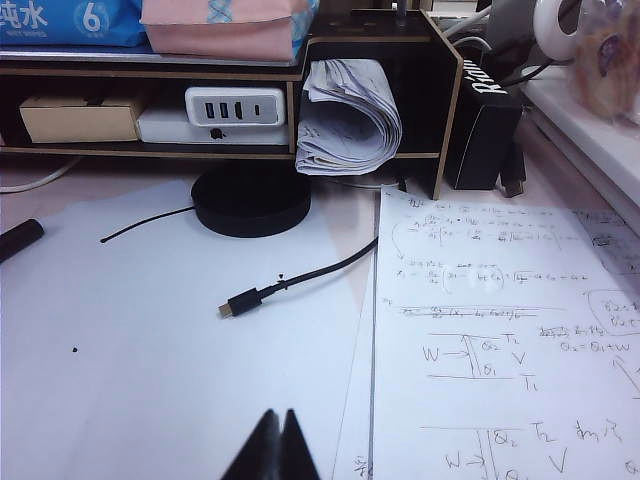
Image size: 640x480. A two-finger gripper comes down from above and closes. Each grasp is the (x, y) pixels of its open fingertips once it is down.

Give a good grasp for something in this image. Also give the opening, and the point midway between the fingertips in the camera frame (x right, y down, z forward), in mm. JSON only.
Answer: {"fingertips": [[311, 269], [334, 289]], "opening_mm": 26, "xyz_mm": [-2, 28, 313]}

